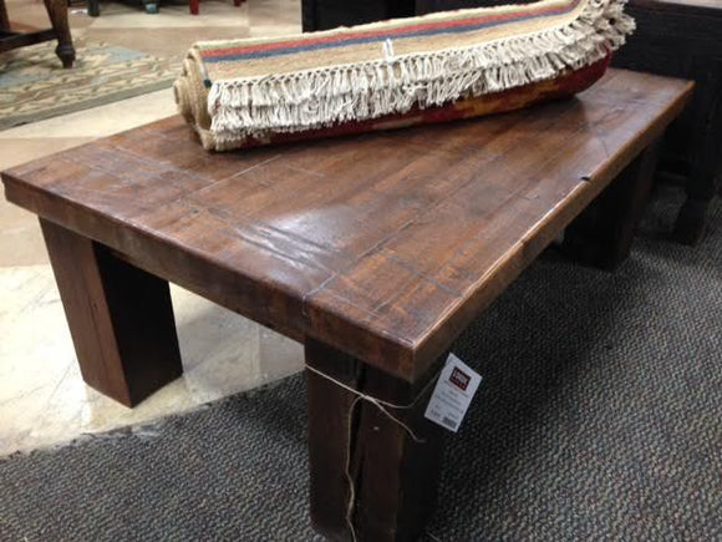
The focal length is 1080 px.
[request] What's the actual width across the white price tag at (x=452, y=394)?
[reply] roughly 0.05 metres
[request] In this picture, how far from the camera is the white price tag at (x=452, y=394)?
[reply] roughly 1.30 metres
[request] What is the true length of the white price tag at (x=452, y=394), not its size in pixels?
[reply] roughly 0.08 metres
